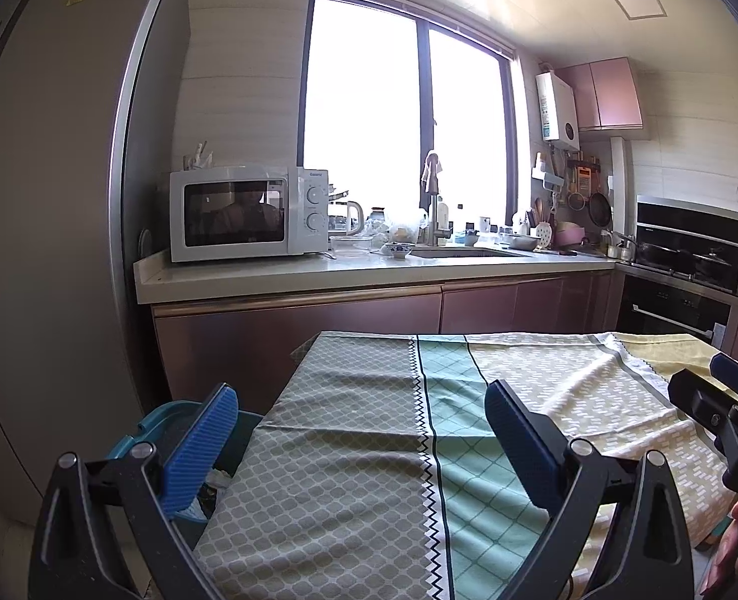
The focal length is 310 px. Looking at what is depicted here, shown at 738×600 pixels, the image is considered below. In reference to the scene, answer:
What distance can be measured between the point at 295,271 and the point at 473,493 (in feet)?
1.817

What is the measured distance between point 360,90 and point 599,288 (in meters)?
1.619

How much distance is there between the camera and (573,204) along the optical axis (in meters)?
1.836

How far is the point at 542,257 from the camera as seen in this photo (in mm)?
1213

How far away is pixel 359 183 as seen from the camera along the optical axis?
1.356 metres

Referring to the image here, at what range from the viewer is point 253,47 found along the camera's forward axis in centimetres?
87.2

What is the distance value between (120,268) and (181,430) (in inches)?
21.96

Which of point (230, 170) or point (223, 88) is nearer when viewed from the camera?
point (230, 170)

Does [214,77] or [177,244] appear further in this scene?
[214,77]

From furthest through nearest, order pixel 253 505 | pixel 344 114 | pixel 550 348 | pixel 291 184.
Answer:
pixel 344 114 > pixel 291 184 > pixel 550 348 > pixel 253 505

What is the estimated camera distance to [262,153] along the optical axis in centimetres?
103.4

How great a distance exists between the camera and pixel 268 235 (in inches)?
30.46

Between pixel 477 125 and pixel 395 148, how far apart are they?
2.146 ft

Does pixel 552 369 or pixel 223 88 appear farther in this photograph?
pixel 223 88

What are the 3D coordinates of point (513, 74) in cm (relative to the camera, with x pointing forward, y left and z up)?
(154.3, -102.0, 156.2)

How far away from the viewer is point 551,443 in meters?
0.069

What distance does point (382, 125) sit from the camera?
4.378 ft

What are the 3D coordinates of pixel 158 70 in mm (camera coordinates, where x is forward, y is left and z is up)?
(497, 551, 607)

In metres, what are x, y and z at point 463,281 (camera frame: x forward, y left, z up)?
(0.856, -0.272, 0.051)

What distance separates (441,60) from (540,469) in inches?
78.22

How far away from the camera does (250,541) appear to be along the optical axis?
0.481ft

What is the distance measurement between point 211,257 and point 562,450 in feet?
2.695

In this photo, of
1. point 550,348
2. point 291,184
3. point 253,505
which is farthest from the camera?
point 291,184
